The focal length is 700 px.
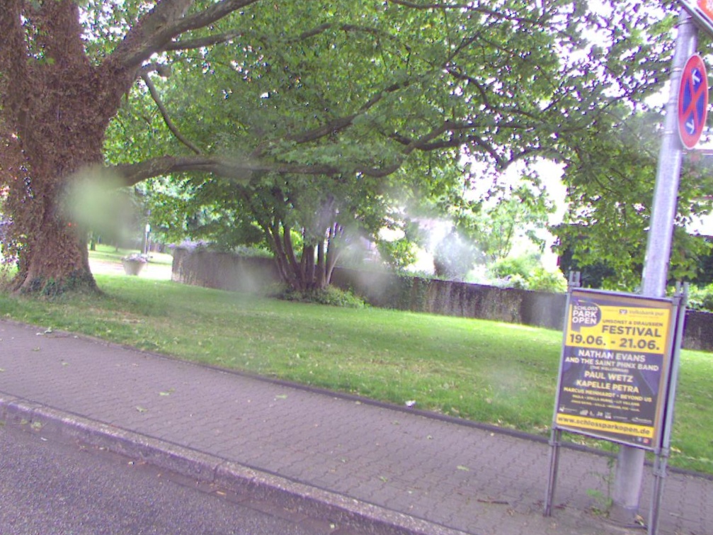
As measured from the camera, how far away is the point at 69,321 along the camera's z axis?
1062 cm

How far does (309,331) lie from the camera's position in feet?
46.6

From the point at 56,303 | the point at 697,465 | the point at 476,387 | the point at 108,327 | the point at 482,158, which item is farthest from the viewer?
the point at 482,158

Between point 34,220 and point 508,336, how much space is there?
39.7ft

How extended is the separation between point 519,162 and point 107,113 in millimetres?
9274

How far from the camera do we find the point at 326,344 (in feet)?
40.3

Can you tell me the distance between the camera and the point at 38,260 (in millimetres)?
12842

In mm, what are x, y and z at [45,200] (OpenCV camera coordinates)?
(-5891, -1232, 12676)

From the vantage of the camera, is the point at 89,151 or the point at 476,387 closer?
the point at 476,387

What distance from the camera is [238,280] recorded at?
28922 millimetres

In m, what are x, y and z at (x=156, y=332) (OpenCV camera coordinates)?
(-3.09, 0.97, 10.48)

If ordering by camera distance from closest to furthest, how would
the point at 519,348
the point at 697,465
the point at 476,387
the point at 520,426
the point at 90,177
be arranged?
1. the point at 697,465
2. the point at 520,426
3. the point at 476,387
4. the point at 90,177
5. the point at 519,348

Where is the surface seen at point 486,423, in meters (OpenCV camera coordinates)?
(1.32, 1.57, 7.44)

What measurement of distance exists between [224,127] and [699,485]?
17.3m

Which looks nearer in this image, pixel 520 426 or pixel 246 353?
pixel 520 426

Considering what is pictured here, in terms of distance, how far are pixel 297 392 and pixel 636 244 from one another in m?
11.5

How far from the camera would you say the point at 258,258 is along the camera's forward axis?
28.7 metres

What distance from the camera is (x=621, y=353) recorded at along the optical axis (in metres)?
4.69

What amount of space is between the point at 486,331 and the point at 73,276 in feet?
37.1

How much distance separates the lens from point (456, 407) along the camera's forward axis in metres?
7.76

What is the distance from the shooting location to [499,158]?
643 inches

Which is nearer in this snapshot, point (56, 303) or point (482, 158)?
point (56, 303)

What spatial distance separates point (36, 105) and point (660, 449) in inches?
422
